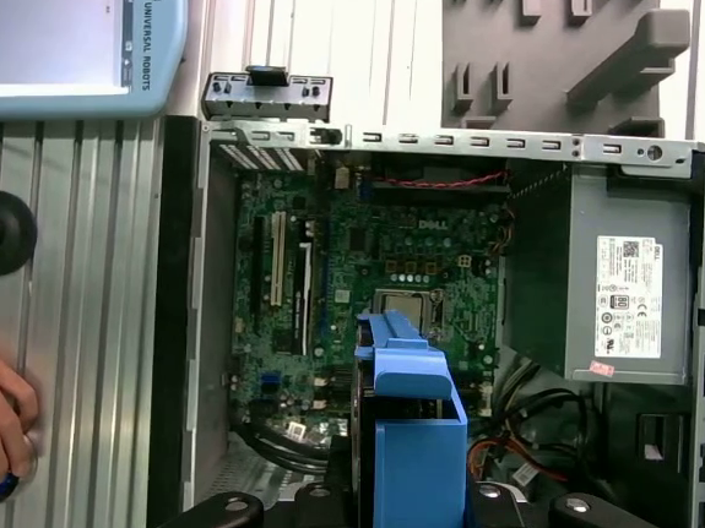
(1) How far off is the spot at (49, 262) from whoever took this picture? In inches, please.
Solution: 18.9 inches
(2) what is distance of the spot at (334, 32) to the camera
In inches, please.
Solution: 18.6 inches
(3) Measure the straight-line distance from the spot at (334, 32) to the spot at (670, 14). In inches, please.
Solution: 11.2 inches
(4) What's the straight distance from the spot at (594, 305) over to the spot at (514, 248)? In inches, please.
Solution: 5.2 inches
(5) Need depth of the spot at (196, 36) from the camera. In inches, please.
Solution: 18.8 inches
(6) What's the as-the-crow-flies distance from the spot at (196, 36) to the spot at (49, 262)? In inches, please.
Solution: 10.4 inches
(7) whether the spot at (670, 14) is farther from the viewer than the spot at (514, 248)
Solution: no
